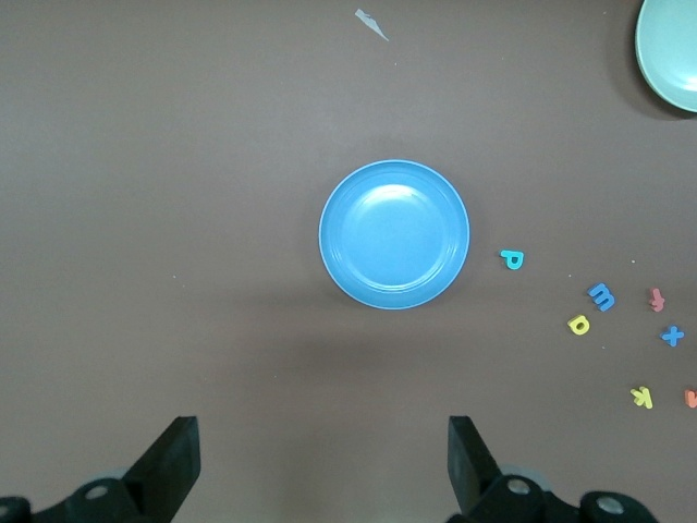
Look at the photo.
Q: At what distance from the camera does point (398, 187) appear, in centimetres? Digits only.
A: 55.8
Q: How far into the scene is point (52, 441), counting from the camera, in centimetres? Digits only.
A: 63.7
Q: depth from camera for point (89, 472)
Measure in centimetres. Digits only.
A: 64.4
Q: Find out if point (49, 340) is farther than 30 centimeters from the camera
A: Yes
